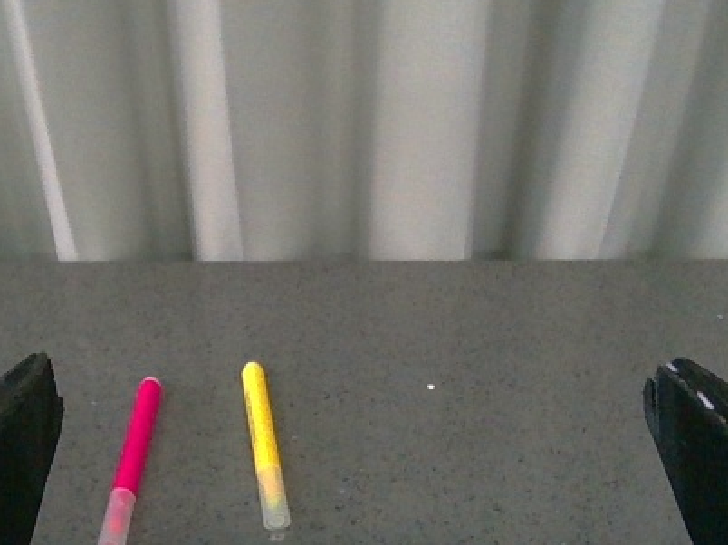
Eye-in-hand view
Alignment to the pink pen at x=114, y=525, two components please: lateral and vertical. No need to be exact. left 0.10 meters and down 0.28 meters
Guess how far the pink pen is from the lens. No need to be exact. approx. 0.40 meters
